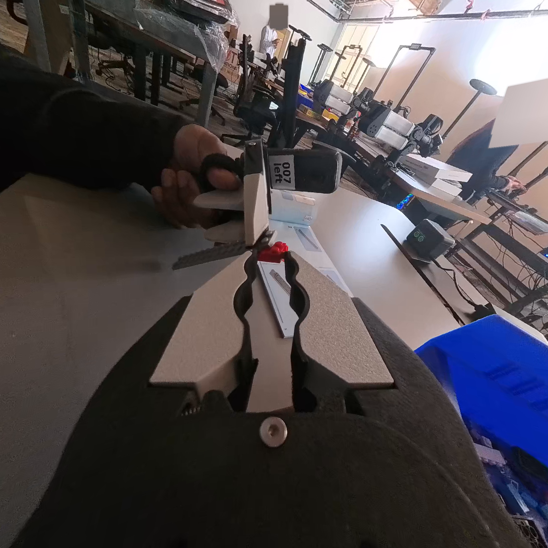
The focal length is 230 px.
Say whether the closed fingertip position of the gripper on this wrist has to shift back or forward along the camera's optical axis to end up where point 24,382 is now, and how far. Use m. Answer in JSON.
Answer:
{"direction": "back", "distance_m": 0.025}

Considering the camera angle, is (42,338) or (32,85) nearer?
(42,338)

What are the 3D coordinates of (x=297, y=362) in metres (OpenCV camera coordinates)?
(0.008, 0.029, 0.075)

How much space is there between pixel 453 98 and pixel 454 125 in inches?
16.96

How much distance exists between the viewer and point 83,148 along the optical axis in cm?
22.7

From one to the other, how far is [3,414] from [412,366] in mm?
190

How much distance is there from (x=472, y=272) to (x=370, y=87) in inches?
165.30

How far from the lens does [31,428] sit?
0.117 m

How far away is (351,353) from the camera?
0.073 meters

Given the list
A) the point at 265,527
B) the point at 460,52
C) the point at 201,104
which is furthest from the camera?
the point at 460,52

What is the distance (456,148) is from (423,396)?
2.424 meters

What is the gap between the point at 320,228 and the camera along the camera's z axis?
410 mm

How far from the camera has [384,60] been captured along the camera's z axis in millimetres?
4584

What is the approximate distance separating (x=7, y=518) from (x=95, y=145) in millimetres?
274

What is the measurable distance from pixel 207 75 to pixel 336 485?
1.898 metres

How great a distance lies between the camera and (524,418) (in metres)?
0.214

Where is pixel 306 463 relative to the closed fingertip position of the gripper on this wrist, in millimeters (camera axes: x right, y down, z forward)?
(8, 53, -107)

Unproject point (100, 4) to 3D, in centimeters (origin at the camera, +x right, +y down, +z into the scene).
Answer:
(-86.2, -133.9, 114.3)

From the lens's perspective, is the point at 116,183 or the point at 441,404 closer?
the point at 441,404

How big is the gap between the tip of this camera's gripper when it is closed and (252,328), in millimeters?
88

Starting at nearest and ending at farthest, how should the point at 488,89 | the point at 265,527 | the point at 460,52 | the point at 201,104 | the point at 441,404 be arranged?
the point at 265,527 < the point at 441,404 < the point at 201,104 < the point at 488,89 < the point at 460,52

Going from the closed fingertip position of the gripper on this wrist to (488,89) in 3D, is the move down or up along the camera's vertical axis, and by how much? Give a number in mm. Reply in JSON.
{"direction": "up", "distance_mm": 2468}

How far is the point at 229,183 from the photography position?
186 millimetres

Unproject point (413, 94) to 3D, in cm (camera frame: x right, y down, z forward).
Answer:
(229.0, -296.1, 378.3)

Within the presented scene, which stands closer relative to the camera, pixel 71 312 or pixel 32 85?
pixel 71 312

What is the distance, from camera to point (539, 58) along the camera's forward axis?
287.2cm

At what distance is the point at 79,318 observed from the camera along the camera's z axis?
16.1 cm
